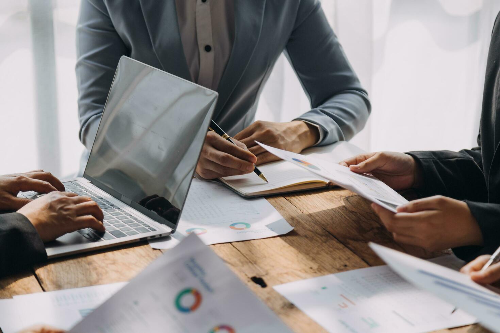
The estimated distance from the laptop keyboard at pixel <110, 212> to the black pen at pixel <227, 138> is 0.3 m.
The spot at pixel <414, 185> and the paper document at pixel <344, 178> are 0.2 m apart.
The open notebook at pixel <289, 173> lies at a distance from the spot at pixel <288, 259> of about 0.3 m.
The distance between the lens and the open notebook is 1.4 m.
